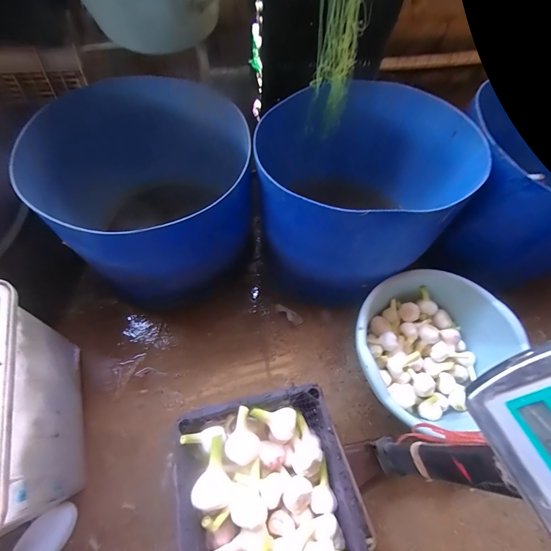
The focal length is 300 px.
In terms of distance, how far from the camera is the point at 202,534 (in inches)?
21.04

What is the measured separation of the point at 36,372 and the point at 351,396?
806mm

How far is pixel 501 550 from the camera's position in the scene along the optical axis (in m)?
0.74

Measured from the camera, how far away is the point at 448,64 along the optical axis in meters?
1.55

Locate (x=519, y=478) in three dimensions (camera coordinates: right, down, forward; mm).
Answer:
(234, 195, 286)

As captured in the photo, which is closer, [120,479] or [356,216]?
[356,216]

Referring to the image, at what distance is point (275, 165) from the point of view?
40.18 inches

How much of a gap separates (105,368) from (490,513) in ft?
3.72

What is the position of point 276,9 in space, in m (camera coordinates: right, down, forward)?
(0.002, -0.743, 0.831)

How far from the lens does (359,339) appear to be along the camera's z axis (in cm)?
76.9

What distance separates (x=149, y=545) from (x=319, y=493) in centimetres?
46.9

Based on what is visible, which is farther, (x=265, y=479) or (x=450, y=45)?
(x=450, y=45)

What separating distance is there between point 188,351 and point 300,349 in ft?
1.16

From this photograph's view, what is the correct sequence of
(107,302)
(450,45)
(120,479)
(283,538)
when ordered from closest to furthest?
(283,538)
(120,479)
(107,302)
(450,45)

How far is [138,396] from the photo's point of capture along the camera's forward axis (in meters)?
0.87

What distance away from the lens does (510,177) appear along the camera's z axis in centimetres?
74.7

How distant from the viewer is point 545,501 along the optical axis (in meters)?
0.27

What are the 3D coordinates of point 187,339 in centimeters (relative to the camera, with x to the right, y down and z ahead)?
(-27.9, 20.2, 94.4)

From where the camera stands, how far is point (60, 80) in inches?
33.67

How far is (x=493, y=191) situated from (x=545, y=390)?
2.215ft

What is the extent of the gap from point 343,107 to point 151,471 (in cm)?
117.8

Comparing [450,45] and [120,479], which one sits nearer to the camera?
[120,479]

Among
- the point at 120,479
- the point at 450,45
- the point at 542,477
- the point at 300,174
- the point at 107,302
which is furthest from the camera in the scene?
the point at 450,45
